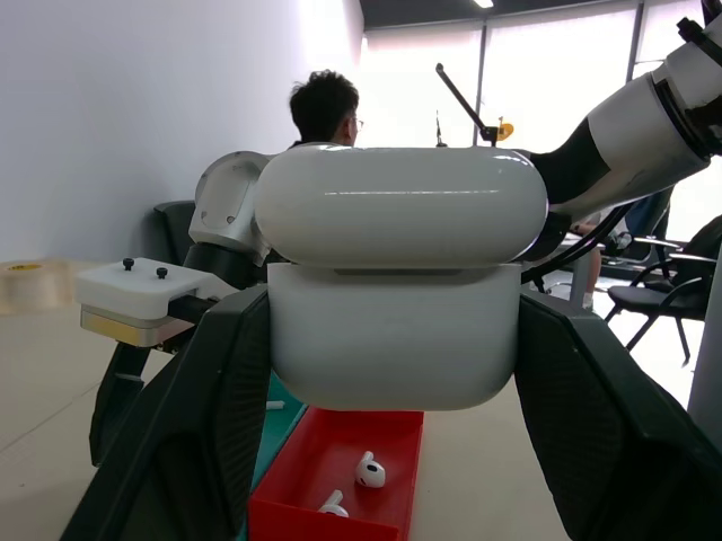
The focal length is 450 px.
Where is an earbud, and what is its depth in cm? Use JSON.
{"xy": [369, 472], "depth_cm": 28.5}
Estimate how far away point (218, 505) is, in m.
0.066
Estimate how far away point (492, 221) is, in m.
0.076
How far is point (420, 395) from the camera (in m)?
0.088
